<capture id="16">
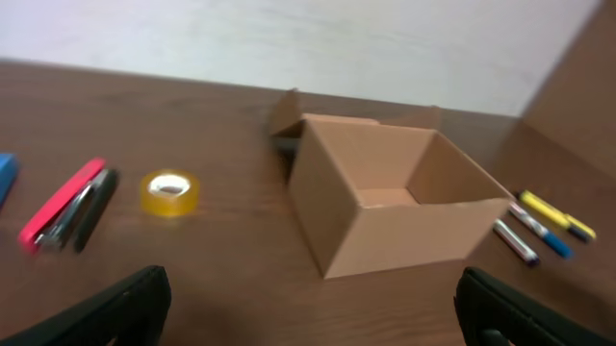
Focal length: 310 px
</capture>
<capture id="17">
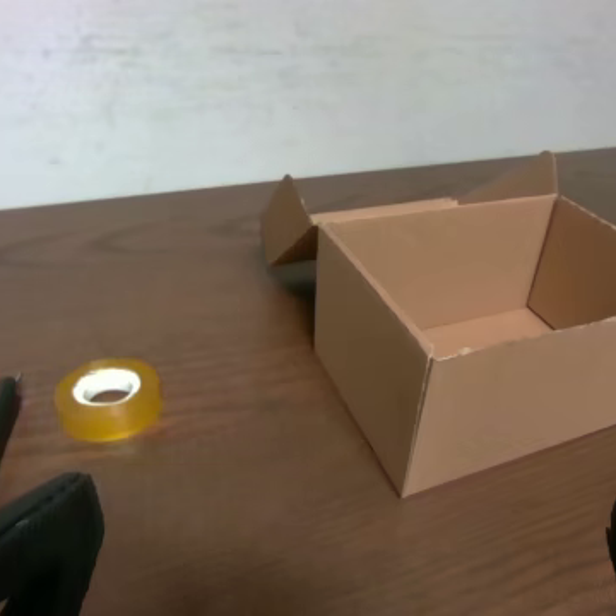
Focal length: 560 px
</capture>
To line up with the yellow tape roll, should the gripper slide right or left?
left

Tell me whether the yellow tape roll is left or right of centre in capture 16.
left

